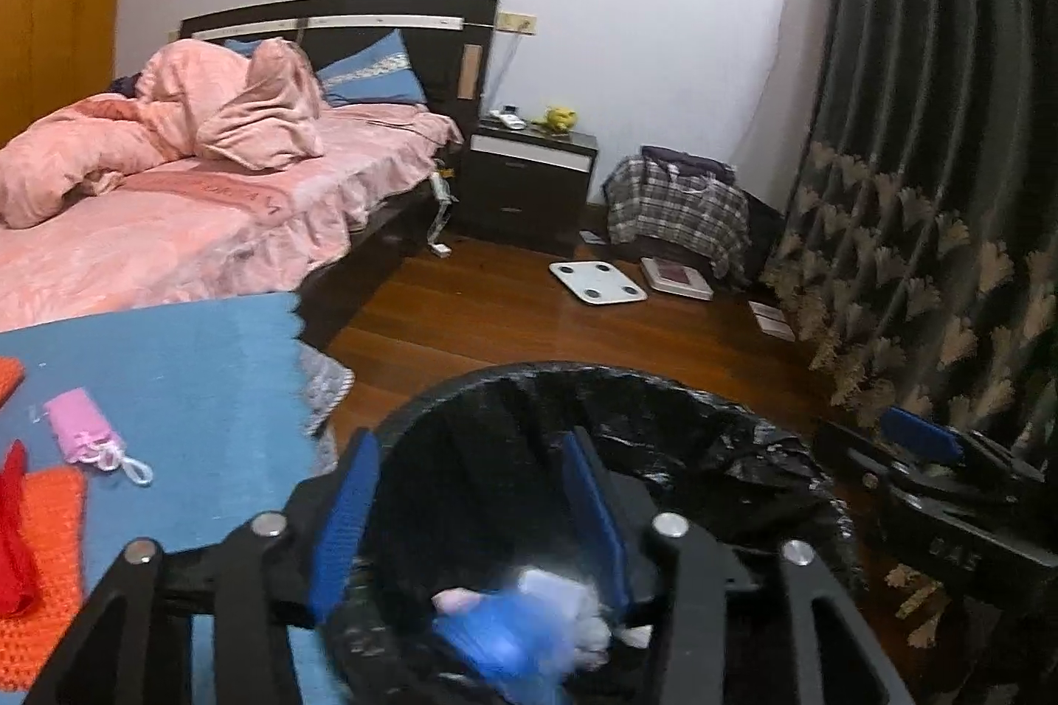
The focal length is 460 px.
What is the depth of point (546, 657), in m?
0.238
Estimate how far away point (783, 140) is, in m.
1.602
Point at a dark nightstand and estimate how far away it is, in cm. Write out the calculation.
Position in the image: (523, 183)
Edges: (459, 169), (586, 197)
Size in pixels = sqrt((586 - 459)^2 + (197 - 169)^2) = 130 px
True size: about 51.0 cm
Distance = focal length * true size / size in pixels = 460 * 51.0 / 130 = 180.5 cm
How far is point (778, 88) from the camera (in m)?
1.493
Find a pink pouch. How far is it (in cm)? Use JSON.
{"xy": [100, 439], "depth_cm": 20.9}
